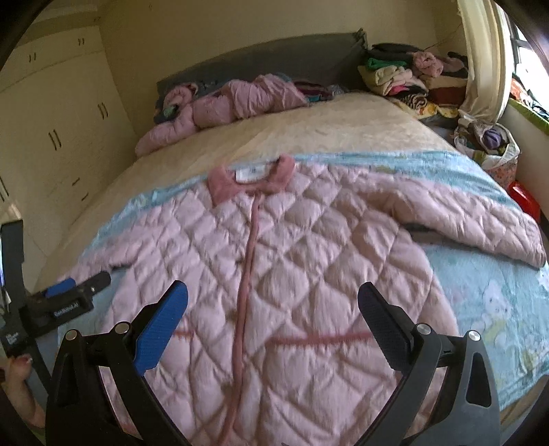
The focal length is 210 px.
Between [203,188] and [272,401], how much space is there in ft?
1.673

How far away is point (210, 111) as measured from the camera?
4.192ft

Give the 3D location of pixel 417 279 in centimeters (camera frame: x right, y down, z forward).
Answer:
(18.7, 7.0, 21.7)

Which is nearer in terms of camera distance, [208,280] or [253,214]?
[208,280]

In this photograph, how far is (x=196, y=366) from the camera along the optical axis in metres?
0.206

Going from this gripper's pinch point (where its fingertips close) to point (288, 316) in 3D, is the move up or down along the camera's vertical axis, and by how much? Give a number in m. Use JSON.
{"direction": "down", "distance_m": 0.075}

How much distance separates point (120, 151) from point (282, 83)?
7.276ft

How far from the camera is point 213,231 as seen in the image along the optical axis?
1.378ft

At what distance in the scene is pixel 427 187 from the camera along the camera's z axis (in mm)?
327

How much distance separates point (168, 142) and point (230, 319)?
1509 millimetres

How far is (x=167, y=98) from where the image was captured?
136.0cm

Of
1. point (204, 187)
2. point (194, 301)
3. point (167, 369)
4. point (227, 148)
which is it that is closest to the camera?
point (167, 369)

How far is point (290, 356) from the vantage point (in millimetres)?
196

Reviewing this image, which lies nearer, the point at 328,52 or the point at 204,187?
the point at 204,187

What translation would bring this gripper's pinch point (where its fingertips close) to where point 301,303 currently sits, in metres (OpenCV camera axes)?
(0.035, 0.061, 0.119)

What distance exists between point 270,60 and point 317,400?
7.187 feet

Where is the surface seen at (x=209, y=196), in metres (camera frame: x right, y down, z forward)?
(-0.162, -0.072, 0.518)

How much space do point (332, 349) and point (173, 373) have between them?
0.201 metres

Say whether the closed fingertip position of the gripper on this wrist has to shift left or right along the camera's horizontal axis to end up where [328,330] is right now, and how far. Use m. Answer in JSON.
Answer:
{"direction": "right", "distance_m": 0.062}

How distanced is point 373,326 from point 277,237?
0.925ft

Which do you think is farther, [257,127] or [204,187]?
[257,127]

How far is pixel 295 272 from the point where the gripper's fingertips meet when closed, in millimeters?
164

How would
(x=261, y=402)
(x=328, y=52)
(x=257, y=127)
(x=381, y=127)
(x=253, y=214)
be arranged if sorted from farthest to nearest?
(x=328, y=52)
(x=257, y=127)
(x=381, y=127)
(x=253, y=214)
(x=261, y=402)

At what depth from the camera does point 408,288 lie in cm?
21.4

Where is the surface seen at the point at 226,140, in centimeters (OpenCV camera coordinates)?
(-24.1, -44.0, 102.3)

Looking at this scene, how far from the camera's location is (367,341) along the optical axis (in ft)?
0.617

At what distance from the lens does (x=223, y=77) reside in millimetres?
1650
